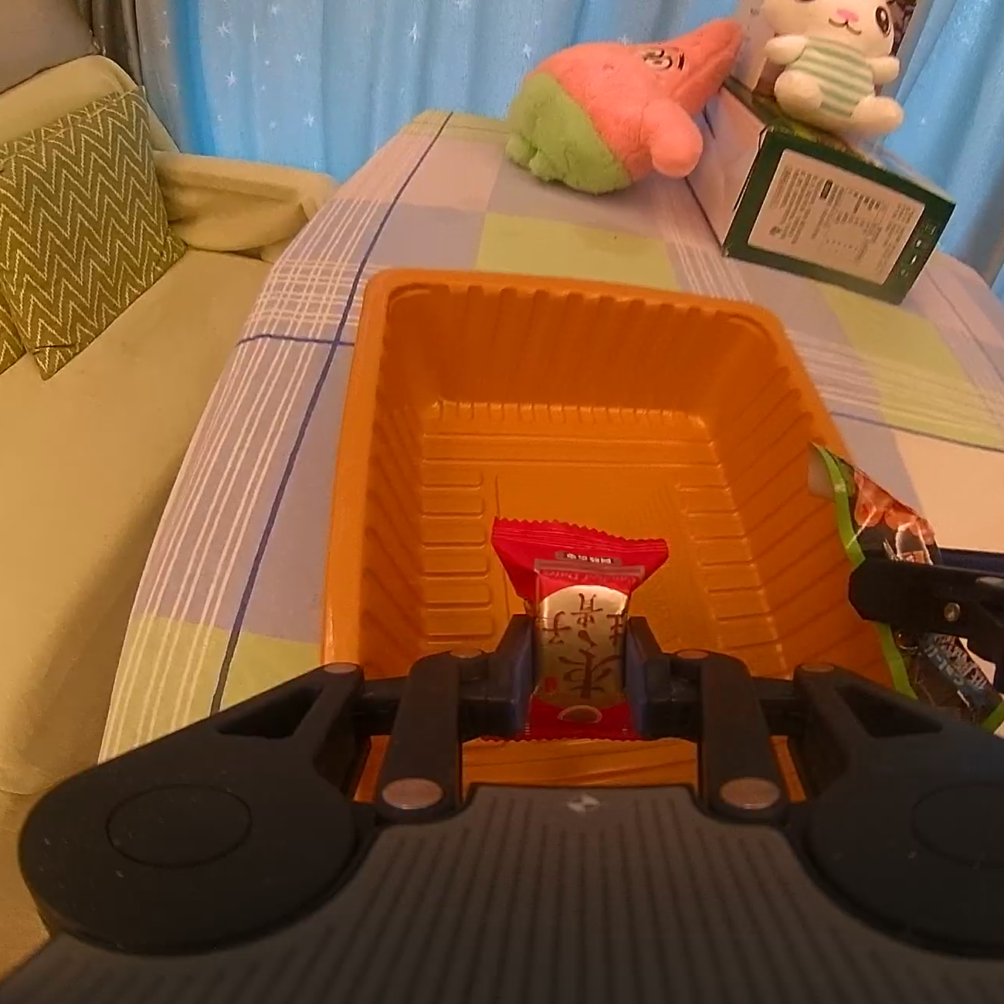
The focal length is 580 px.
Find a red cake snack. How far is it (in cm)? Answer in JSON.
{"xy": [573, 577], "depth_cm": 14.6}
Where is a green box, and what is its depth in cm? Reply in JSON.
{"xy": [788, 197], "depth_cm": 40.6}
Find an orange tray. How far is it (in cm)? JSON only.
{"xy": [620, 409], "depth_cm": 31.4}
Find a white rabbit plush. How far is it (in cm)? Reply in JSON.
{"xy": [835, 46], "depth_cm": 32.8}
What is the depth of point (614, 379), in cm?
30.1
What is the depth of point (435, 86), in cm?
71.6
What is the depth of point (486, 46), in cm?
63.7
